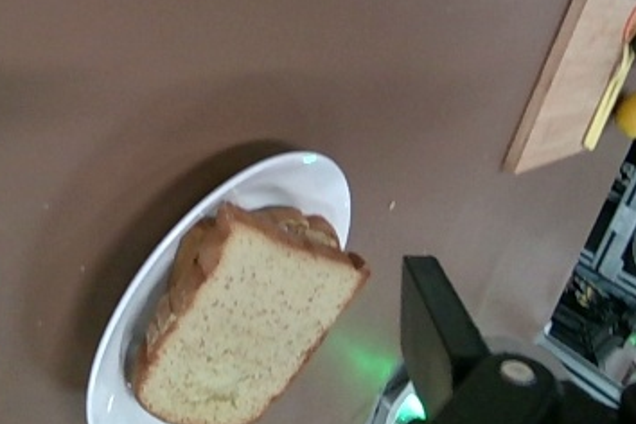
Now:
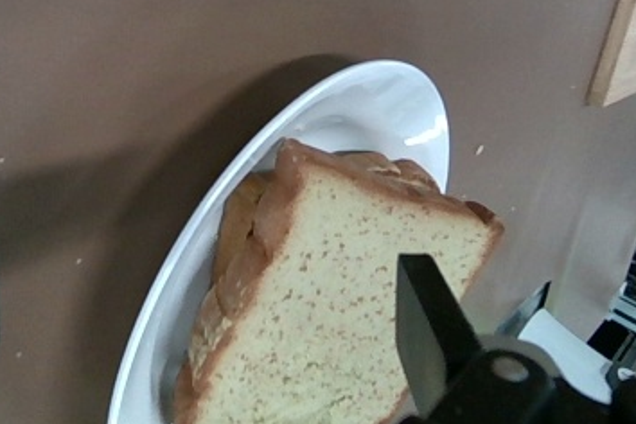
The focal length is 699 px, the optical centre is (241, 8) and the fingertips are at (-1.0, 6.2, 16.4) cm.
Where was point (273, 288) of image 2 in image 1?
[206, 298]
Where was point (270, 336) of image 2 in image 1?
[200, 329]
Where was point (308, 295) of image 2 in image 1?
[228, 305]
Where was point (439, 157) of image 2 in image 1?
[341, 215]
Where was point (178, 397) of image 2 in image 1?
[136, 363]
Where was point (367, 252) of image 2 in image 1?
[271, 280]
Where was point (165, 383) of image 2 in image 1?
[129, 353]
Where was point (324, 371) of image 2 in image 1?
[235, 356]
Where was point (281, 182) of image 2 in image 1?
[218, 228]
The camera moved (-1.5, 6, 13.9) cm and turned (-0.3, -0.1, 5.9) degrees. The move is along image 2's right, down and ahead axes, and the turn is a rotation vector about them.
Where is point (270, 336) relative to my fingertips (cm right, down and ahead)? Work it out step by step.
Same point in image 1: (200, 329)
Lens distortion: small
Without the rotation = (200, 329) rotated by (0.3, 0.1, -5.9) degrees = (234, 327)
Shift in x = 234 - 270 = -36 px
Pixels from centre = 234 - 241 = -7 px
Depth = (focal length * move right - pixels from centre * move ahead) / shift = (699 * (-1.5) - (-7) * 13.9) / (-36) = (-1048.5 - (-97.3)) / (-36) = -951.2 / (-36) = 26.4 cm
Right of the camera ~ 1.1 cm
Down from the camera ~ 12.6 cm
Offset = (right, down, depth) - fingertips = (1.1, 12.6, 26.4) - (-1.0, 6.2, 16.4) = (2.1, 6.4, 10.0) cm
Between the fingers? no
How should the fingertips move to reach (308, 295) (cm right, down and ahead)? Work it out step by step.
Same point in image 1: (228, 305)
Lens distortion: small
Without the rotation = (228, 305) rotated by (0.3, 0.1, -5.9) degrees = (260, 300)
Shift in x = 260 - 308 = -48 px
Pixels from centre = 260 - 241 = 19 px
Depth = (focal length * move right - pixels from centre * move ahead) / shift = (699 * (-1.5) - 19 * 13.9) / (-48) = (-1048.5 - 264.1) / (-48) = -1312.6 / (-48) = 27.3 cm
Right of the camera = (x - centre x) * depth / focal length = (308 - 241) * 27.3 / 699 = 2.6 cm
Down from the camera = (y - centre y) * depth / focal length = (295 - 8) * 27.3 / 699 = 11.2 cm
Offset = (right, down, depth) - fingertips = (2.6, 11.2, 27.3) - (-1.0, 6.2, 16.4) = (3.6, 5.0, 10.9) cm
Between the fingers? no
